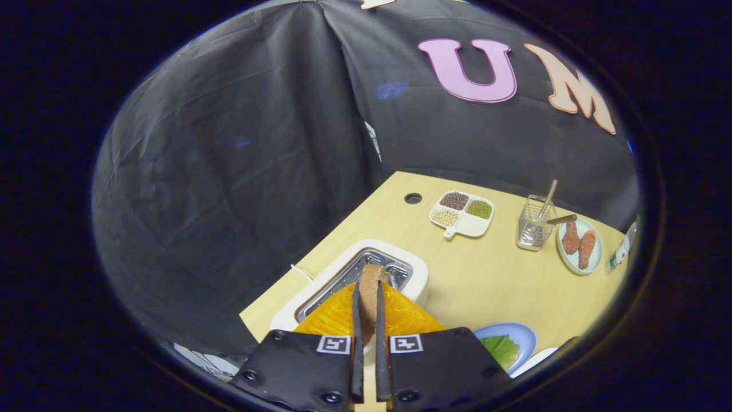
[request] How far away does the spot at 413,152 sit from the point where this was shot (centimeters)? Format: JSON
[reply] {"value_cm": 69.1}
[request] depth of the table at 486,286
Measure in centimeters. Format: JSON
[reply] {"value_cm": 30.0}
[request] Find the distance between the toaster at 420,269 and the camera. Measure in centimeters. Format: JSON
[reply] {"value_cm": 19.6}
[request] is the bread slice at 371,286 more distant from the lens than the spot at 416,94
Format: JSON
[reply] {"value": false}
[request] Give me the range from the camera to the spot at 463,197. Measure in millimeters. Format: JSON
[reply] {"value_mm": 491}
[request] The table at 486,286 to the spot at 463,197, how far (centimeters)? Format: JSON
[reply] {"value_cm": 29.4}
